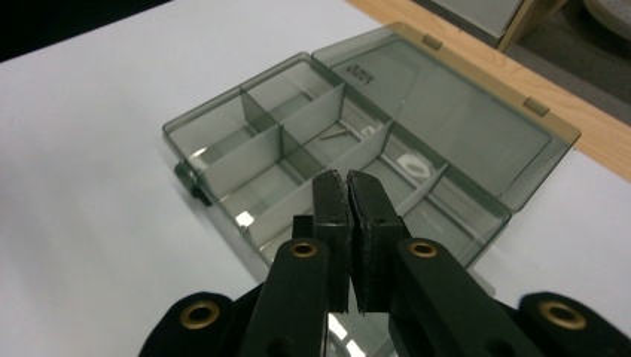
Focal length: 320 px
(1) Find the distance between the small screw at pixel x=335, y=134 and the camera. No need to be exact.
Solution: 271 mm
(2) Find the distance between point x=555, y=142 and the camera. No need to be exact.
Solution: 268 mm
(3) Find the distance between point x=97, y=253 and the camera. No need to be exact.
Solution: 213 mm
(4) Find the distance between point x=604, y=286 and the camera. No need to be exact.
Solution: 214 mm
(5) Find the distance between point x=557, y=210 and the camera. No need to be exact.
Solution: 243 mm
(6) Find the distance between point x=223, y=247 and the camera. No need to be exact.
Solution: 219 mm
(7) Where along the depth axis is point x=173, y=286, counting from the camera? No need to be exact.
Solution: 204 mm
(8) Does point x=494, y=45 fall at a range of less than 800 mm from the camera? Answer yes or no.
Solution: no
